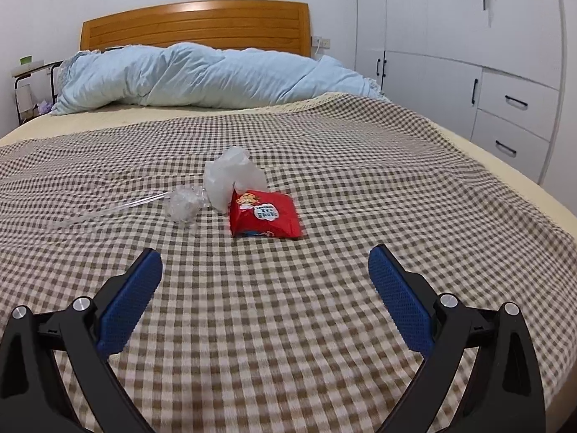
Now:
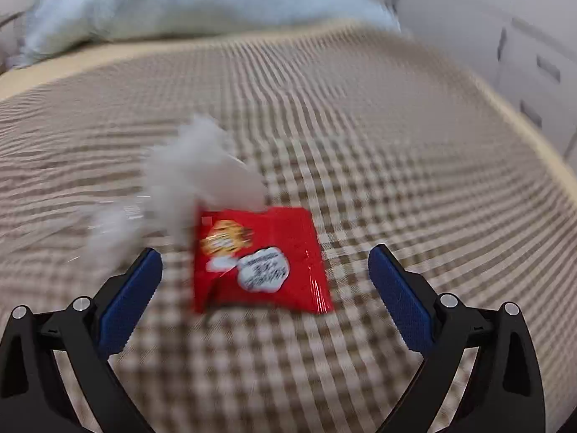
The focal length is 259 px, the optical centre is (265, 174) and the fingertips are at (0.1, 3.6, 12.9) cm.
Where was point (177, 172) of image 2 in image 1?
[221, 169]
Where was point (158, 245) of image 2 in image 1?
[198, 226]
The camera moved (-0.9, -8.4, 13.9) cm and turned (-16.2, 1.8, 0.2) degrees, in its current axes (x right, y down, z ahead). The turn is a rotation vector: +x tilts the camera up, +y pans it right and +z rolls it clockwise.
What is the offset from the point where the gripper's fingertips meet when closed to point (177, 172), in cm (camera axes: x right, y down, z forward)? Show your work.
In image 1: (221, 169)
Lens distortion: small
With the camera's turn undone = (221, 169) rotated by (16.2, -1.8, -0.2) degrees = (210, 93)
Parallax in y = 93 - 172 = -79 px
Pixels from centre = 93 - 174 = -81 px
Depth = (focal length * move down - pixels from centre * move ahead) / parallax = (259 * (-8.4) - (-81) * 13.9) / (-79) = (-2175.6 - (-1125.9)) / (-79) = -1049.7 / (-79) = 13.3 cm
Right of the camera: about -4.7 cm
Down from the camera: about -0.1 cm
From the fingertips = (right, down, depth) - fingertips = (-4.7, -0.1, 13.3) - (0.1, 3.6, 12.9) = (-4.8, -3.7, 0.4) cm
Between the fingers? no
